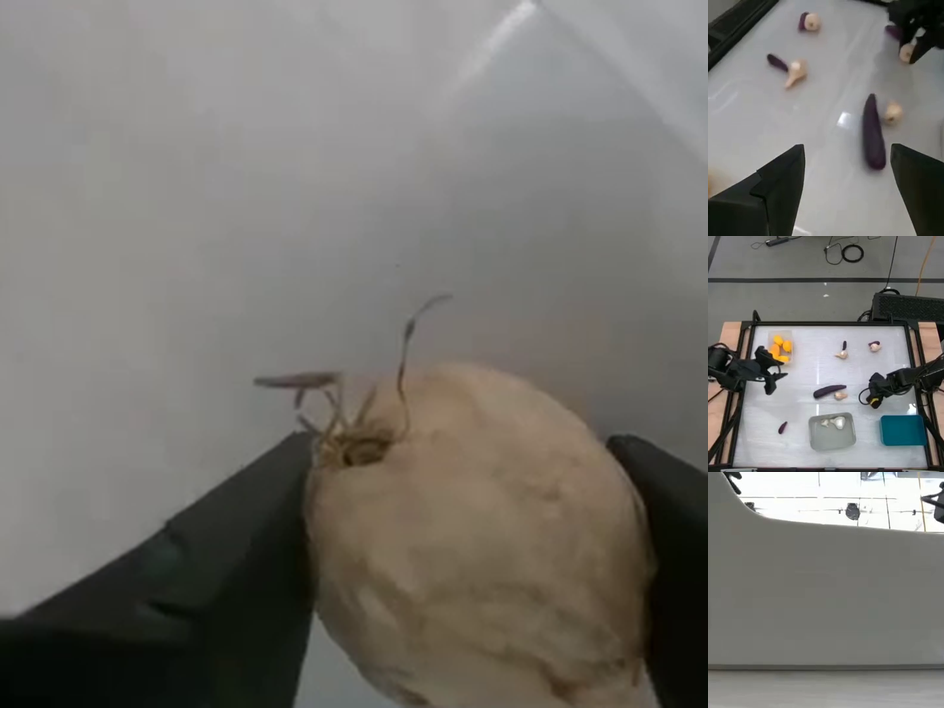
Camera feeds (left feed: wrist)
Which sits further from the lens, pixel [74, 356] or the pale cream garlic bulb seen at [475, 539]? pixel [74, 356]
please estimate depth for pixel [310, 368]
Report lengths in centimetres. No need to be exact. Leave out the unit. 12
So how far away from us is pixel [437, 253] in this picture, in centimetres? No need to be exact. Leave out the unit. 11
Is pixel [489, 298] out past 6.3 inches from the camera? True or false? False
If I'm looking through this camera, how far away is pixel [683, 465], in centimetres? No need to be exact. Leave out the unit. 9
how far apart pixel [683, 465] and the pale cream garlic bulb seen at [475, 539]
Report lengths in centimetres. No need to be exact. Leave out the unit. 3
